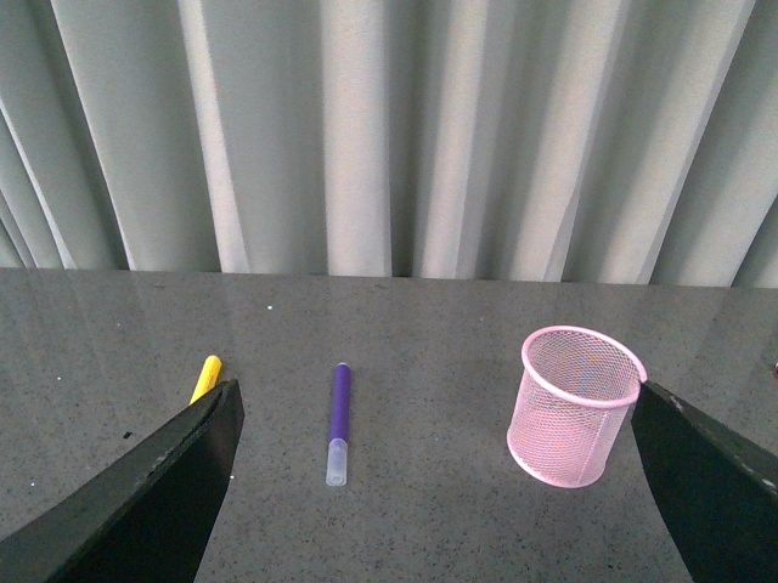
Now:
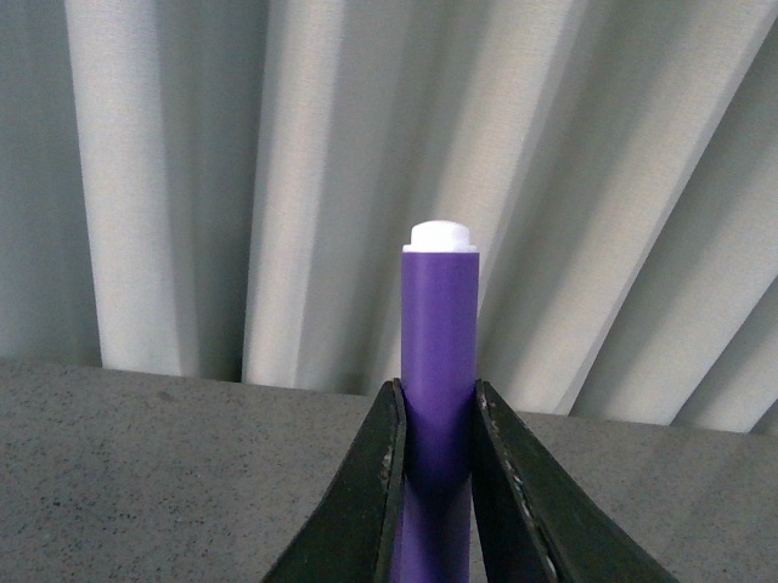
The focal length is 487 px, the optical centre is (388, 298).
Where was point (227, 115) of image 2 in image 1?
[407, 105]
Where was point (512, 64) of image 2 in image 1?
[588, 46]
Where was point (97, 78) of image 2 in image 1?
[345, 95]
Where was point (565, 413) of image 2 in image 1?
[645, 283]
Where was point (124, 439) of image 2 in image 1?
[369, 306]
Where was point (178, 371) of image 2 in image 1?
[382, 273]
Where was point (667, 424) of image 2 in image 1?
[728, 286]
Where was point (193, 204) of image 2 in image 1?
[391, 163]
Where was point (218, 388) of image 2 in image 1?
[408, 281]
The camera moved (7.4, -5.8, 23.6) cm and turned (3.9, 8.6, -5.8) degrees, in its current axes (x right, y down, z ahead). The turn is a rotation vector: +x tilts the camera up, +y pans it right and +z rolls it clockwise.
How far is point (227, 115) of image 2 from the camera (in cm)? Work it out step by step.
In image 1: (407, 105)
Lens distortion: small
Corrected for the turn = (407, 105) rotated by (-3.9, -8.6, 5.8) degrees = (352, 141)
Disparity in x = 352 - 227 = 125 px
Pixels from centre = 352 - 388 = -36 px
Depth = (focal length * move right - pixels from centre * move ahead) / disparity = (487 * 7.4 - (-36) * 23.6) / 125 = (3603.8 - (-849.6)) / 125 = 4453.4 / 125 = 35.6 cm
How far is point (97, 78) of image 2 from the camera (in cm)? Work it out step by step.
In image 1: (345, 95)
Lens distortion: small
Corrected for the turn = (345, 95) rotated by (-3.9, -8.6, 5.8) degrees = (291, 122)
Disparity in x = 291 - 97 = 194 px
Pixels from centre = 291 - 388 = -97 px
Depth = (focal length * move right - pixels from centre * move ahead) / disparity = (487 * 7.4 - (-97) * 23.6) / 194 = (3603.8 - (-2289.2)) / 194 = 5893 / 194 = 30.4 cm
